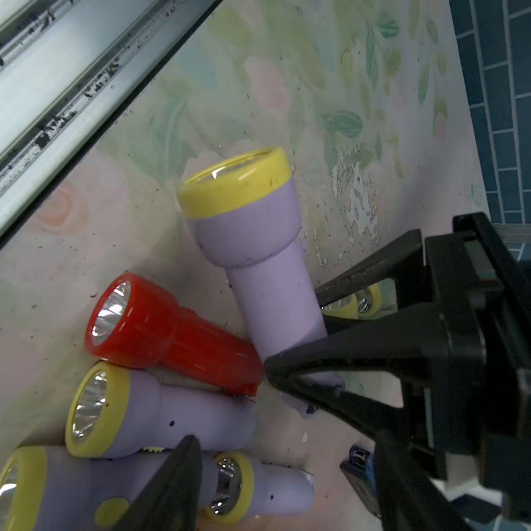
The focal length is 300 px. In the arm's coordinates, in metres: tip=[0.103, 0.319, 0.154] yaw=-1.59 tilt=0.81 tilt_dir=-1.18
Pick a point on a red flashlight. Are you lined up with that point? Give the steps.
Red flashlight: pixel (144, 330)
Going straight down, the gripper lands at: (156, 347)
Gap right in the image ≈ -0.006 m
Gap up in the image ≈ 0.011 m
Image right, in the arm's axes = (cos(yaw), sin(yaw)) = (cos(-1.59), sin(-1.59)) = (-0.019, -1.000)
Image up, in the arm's axes = (-sin(yaw), cos(yaw)) = (1.000, -0.019)
Move = gap right × image right + gap up × image up = -0.006 × (-0.019, -1.000) + 0.011 × (1.000, -0.019) = (0.011, 0.006) m
Target = tip + move = (0.103, 0.319) + (0.011, 0.006) = (0.114, 0.325) m
Distance to move = √(0.011² + 0.006²) = 0.013 m
Lined up (within 0.02 m)? 0.013 < 0.02, so yes
